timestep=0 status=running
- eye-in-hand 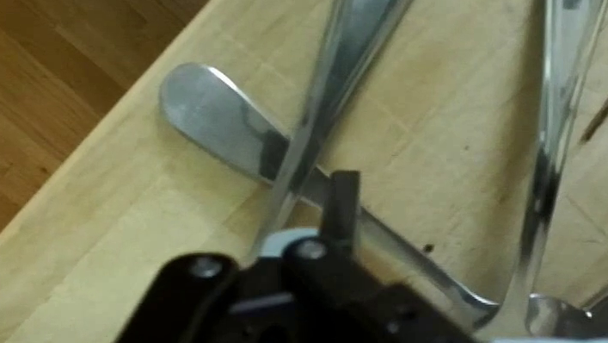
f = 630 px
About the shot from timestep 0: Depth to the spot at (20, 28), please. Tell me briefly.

Somewhere near 1094 millimetres.

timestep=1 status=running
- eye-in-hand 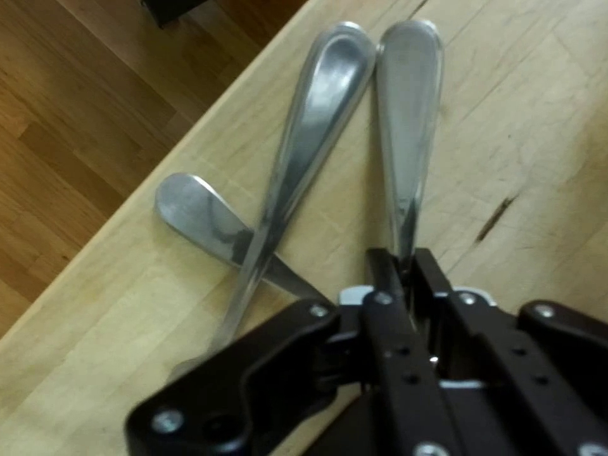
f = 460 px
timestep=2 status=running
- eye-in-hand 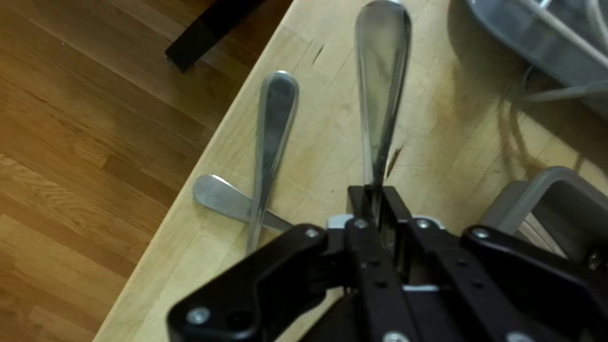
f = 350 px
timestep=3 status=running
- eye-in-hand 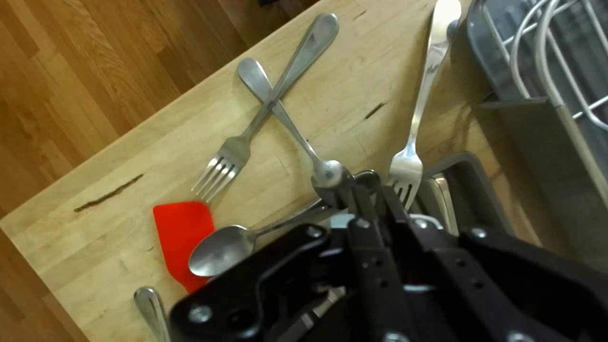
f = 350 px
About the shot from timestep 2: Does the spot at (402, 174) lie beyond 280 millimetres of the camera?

no

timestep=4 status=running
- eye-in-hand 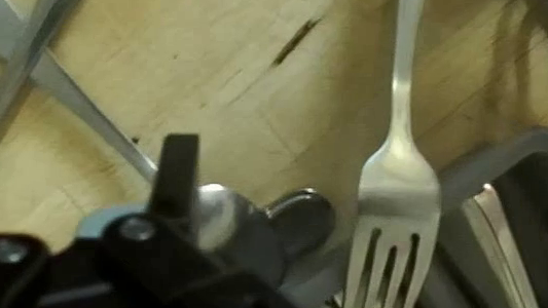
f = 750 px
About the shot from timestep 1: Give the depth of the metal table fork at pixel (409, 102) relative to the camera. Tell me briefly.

The metal table fork at pixel (409, 102) sits about 161 millimetres away.

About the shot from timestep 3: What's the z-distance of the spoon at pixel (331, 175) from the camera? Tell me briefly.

Somewhere near 312 millimetres.

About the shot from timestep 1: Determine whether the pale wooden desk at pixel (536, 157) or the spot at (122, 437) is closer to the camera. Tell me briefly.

The spot at (122, 437), I think.

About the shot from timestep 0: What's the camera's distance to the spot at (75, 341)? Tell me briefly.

The depth is 204 millimetres.

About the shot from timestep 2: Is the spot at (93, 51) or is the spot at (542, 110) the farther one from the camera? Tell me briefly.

The farther one is the spot at (93, 51).

